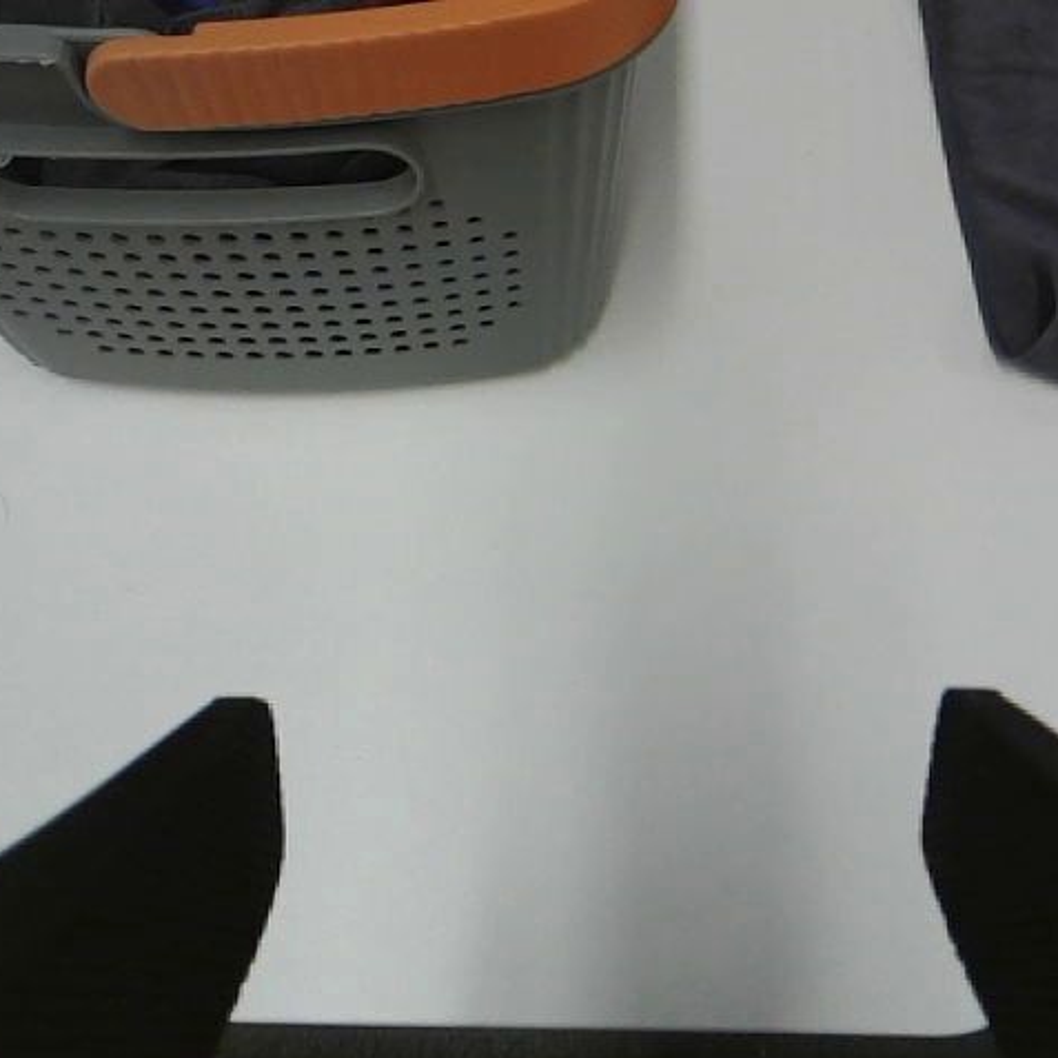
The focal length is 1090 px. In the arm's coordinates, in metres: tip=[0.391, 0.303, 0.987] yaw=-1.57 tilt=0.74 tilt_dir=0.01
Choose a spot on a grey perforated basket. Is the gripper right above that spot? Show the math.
Grey perforated basket: at (455, 267)
Going straight down, the gripper lands at: (581, 867)
Error right in the picture ≈ -0.044 m
Error up in the picture ≈ 0.176 m
Picture right, in the arm's axes = (cos(yaw), sin(yaw)) = (cos(-1.57), sin(-1.57)) = (0.001, -1.000)
Picture up, in the arm's axes = (-sin(yaw), cos(yaw)) = (1.000, 0.001)
Move = error right * picture right + error up * picture up = -0.044 * (0.001, -1.000) + 0.176 * (1.000, 0.001) = (0.176, 0.044) m
Target = tip + move = (0.391, 0.303) + (0.176, 0.044) = (0.567, 0.347) m
Distance to move = sqrt(0.176^2 + 0.044^2) = 0.181 m
Lined up (within 0.02 m)? 0.181 >= 0.02, so no
